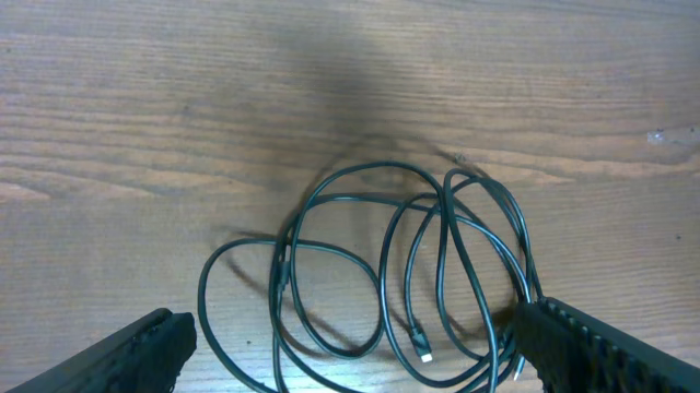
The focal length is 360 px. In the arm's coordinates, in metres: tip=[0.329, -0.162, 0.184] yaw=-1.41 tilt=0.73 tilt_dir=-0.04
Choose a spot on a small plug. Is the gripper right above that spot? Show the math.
Small plug: at (419, 338)
Spot straight below the gripper: (306, 301)
Gap right in the picture ~ 0.090 m
Gap up in the picture ~ -0.028 m
Picture right, in the arm's axes = (cos(yaw), sin(yaw)) = (cos(-1.41), sin(-1.41)) = (0.160, -0.987)
Picture up, in the arm's axes = (-sin(yaw), cos(yaw)) = (0.987, 0.160)
Move = gap right * picture right + gap up * picture up = 0.090 * (0.160, -0.987) + (-0.028) * (0.987, 0.160) = (-0.013, -0.093) m
Goal = tip + move = (0.329, -0.162) + (-0.013, -0.093) = (0.316, -0.255) m
Length of the move = sqrt((-0.013)**2 + (-0.093)**2) = 0.094 m
Lined up (within 0.02 m)? 0.094 >= 0.02, so no
